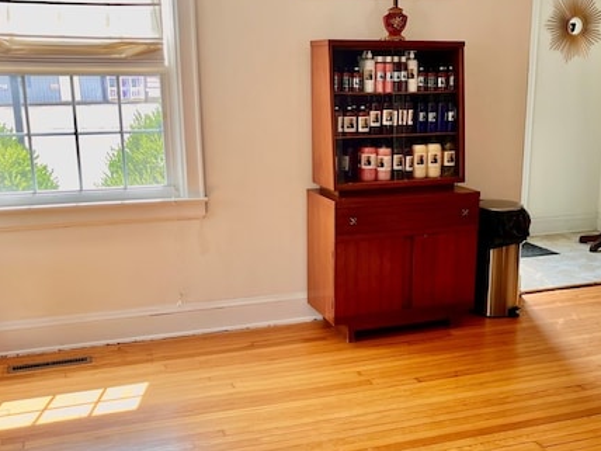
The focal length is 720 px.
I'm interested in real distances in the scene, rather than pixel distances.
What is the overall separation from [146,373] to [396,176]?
179cm

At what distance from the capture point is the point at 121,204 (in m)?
4.11

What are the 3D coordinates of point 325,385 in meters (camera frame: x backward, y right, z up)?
(-3.62, 0.13, -0.82)

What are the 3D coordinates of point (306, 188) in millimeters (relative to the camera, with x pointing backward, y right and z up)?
(-4436, 42, 224)

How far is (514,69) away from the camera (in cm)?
468

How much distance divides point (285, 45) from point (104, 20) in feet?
3.29

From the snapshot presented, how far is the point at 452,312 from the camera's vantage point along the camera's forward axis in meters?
4.40

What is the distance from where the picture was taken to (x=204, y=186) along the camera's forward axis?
4.26m

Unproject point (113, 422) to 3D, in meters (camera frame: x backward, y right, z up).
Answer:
(-3.29, -0.85, -0.89)

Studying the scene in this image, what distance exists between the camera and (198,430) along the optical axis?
3.18m

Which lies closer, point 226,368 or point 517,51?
point 226,368

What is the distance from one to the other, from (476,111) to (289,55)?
130 cm

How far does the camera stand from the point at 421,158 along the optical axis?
427 centimetres

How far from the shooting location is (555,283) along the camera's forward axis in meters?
5.29

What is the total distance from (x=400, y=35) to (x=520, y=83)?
3.32ft

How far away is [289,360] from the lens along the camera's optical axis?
3962 mm

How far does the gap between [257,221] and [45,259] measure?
1.21 meters

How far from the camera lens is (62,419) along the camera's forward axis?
3322mm

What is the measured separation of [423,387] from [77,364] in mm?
1867

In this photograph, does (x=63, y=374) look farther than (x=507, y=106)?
No
